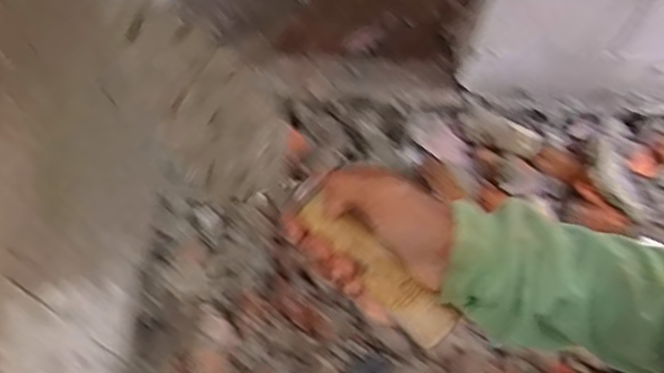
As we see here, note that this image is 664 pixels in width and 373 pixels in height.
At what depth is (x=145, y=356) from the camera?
1.519 metres

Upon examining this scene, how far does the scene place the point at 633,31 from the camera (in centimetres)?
144.7

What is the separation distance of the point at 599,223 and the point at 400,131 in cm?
52.6

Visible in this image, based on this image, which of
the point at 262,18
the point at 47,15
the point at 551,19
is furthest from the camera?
the point at 262,18

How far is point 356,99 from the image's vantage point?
1762 millimetres

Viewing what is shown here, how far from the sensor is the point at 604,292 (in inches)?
16.64

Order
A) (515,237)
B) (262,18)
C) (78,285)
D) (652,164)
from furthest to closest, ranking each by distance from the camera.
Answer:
(262,18) > (652,164) > (78,285) > (515,237)

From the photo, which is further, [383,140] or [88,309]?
[383,140]

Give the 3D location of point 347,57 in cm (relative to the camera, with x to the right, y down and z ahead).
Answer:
(4.1, -34.4, 182.3)

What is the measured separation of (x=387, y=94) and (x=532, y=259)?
1.370 metres

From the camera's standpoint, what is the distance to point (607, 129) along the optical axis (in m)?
1.713

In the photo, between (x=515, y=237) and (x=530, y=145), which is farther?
(x=530, y=145)

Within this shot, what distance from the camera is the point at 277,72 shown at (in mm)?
1760

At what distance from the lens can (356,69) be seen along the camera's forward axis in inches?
69.67

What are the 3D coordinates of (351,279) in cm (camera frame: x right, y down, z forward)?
(1.3, 6.1, 44.4)

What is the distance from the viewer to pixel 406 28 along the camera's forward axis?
6.042 feet

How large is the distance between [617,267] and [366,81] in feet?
4.551

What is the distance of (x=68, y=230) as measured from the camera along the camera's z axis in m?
1.117

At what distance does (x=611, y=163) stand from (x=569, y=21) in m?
0.381

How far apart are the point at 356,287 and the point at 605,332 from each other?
159 millimetres

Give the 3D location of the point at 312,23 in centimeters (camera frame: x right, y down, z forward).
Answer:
(-5.4, -44.6, 187.3)

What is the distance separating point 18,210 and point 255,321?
670mm

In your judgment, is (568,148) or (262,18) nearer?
(568,148)
